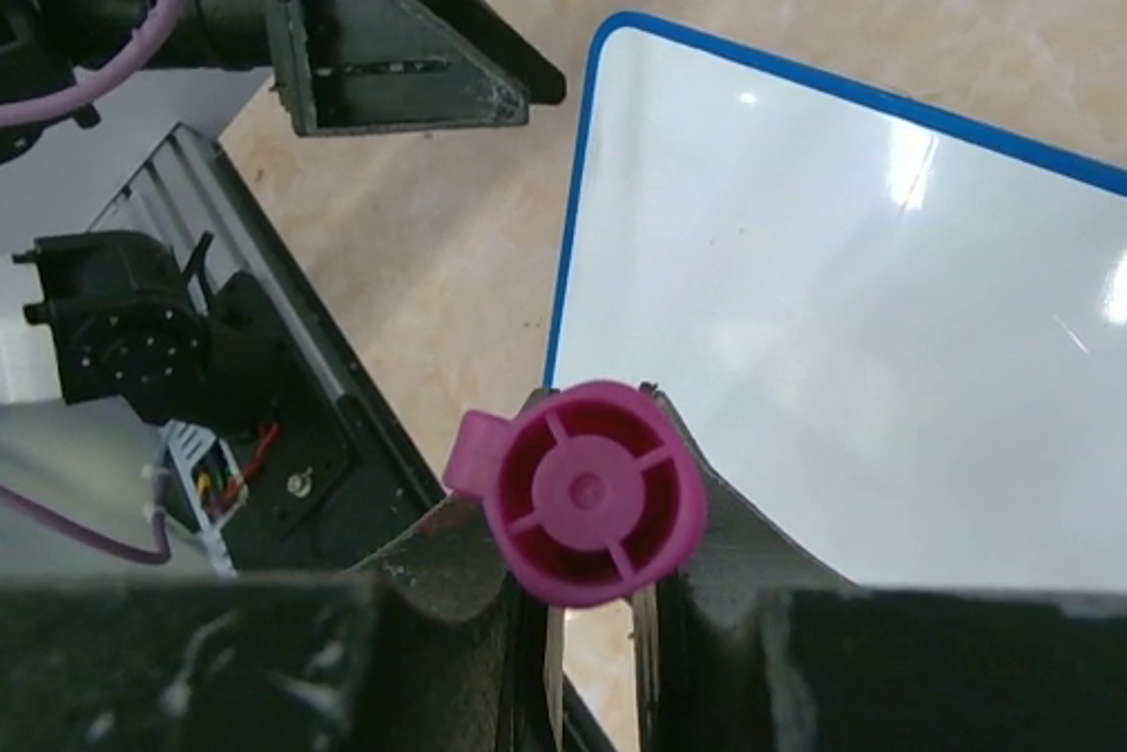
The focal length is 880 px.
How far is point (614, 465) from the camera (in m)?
0.075
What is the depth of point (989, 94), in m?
0.399
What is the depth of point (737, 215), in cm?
30.3
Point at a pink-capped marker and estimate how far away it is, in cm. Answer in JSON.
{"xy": [588, 483], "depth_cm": 7.5}
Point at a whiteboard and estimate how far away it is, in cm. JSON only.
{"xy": [983, 358], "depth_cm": 24.9}
